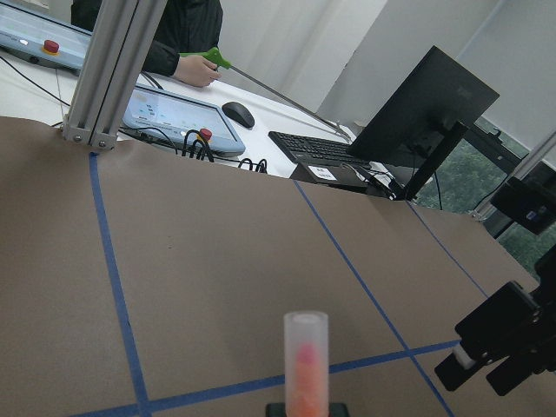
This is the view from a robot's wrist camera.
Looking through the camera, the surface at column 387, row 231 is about 35in away.
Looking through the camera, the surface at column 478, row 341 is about 13in away.
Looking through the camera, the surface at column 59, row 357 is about 13in away.
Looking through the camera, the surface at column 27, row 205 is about 17in away.
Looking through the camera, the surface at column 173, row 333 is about 16in away.
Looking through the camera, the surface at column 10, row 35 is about 33in away.
